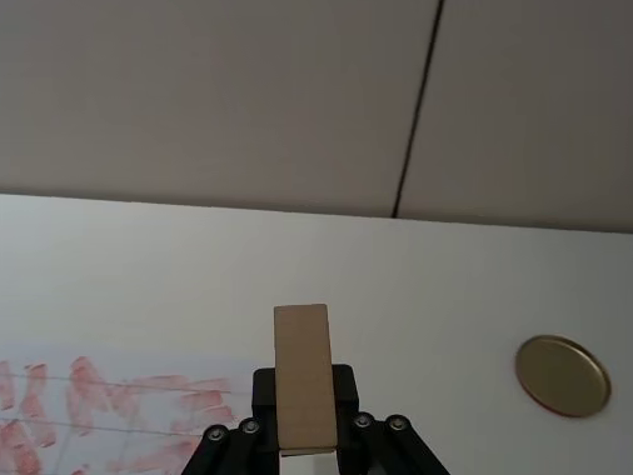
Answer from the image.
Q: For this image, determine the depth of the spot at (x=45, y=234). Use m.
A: 0.433m
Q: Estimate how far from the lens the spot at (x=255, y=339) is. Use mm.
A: 378mm
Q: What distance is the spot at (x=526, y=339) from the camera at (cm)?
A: 39.7cm
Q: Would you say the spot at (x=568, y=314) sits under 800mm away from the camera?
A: yes
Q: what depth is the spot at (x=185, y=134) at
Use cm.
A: 43.1cm
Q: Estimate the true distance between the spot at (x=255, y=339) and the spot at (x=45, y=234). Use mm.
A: 222mm
